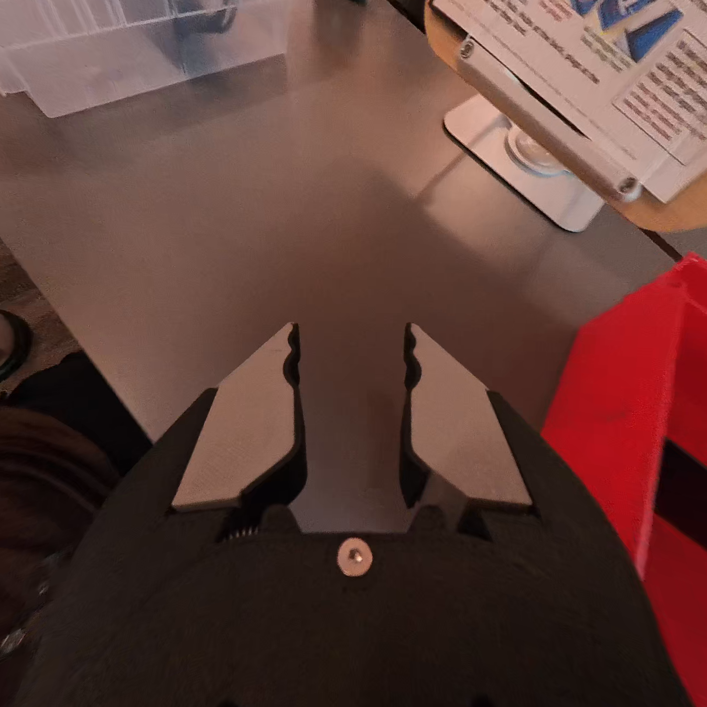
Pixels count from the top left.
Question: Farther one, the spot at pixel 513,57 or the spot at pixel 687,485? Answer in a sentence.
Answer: Between the spot at pixel 513,57 and the spot at pixel 687,485, the object deeper in the scene is the spot at pixel 513,57.

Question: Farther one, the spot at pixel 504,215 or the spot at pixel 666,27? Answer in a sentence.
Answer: Between the spot at pixel 504,215 and the spot at pixel 666,27, the object deeper in the scene is the spot at pixel 504,215.

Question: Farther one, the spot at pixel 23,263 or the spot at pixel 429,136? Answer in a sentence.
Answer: Between the spot at pixel 23,263 and the spot at pixel 429,136, the object deeper in the scene is the spot at pixel 429,136.

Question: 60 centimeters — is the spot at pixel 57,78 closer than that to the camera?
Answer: Yep

